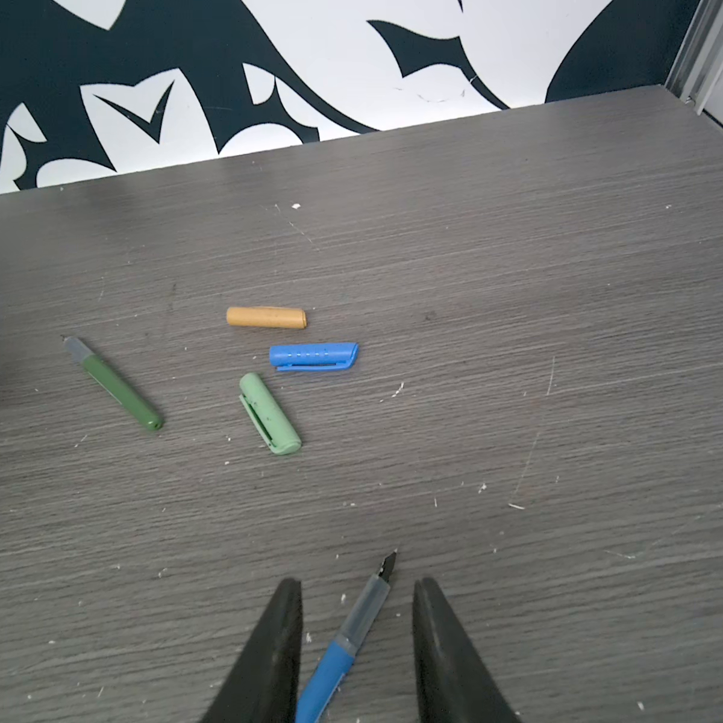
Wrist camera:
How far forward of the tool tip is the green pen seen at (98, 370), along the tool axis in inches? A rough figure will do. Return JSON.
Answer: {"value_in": 7}
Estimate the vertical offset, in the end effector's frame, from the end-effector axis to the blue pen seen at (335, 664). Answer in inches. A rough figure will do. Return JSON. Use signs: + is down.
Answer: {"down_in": 4}
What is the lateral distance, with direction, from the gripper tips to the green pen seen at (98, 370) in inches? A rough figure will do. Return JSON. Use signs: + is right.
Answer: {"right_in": -7}
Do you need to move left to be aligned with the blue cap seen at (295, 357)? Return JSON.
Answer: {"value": true}
